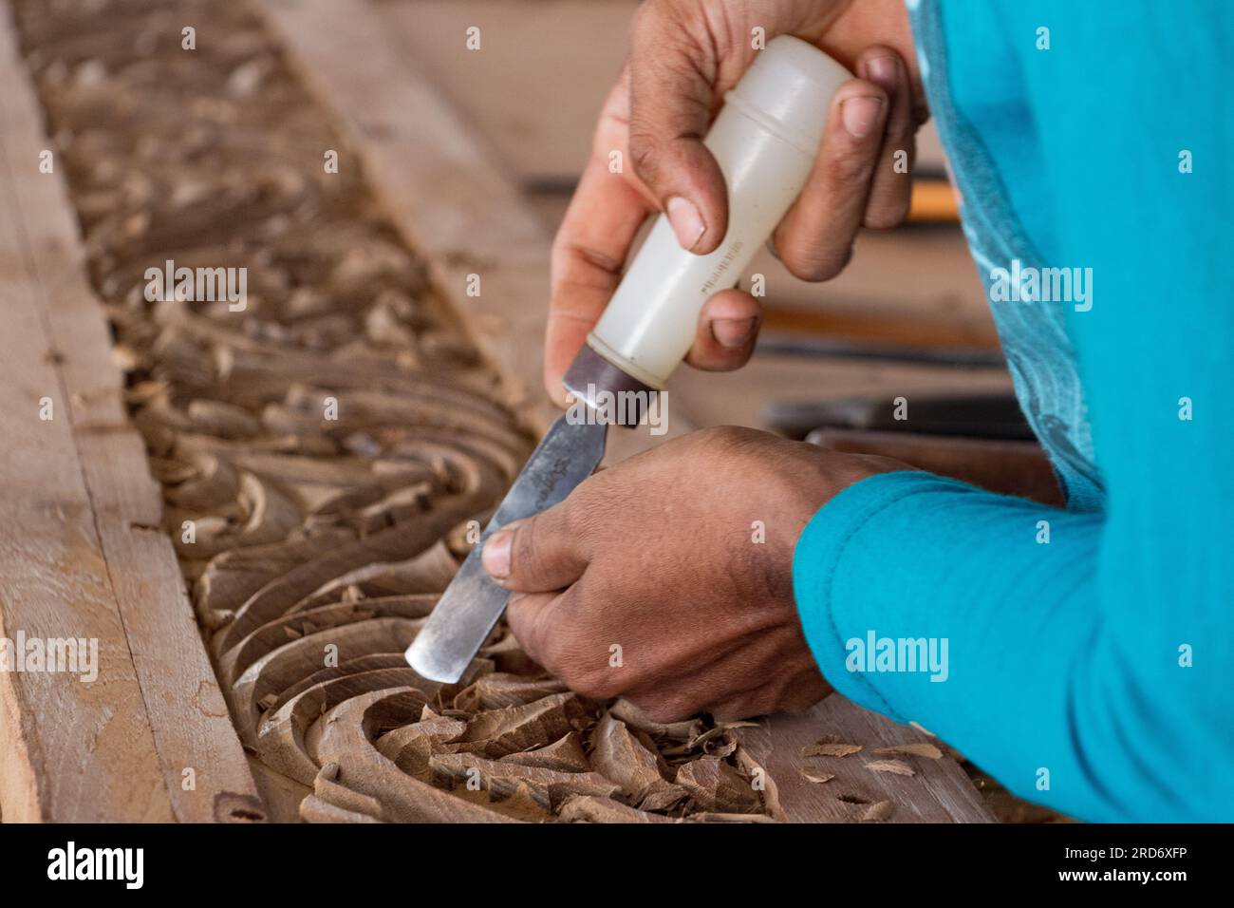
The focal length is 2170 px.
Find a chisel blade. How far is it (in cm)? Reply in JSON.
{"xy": [473, 582], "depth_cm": 67.4}
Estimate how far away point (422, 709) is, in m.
0.650
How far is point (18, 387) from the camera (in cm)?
80.9
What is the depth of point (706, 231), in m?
0.657
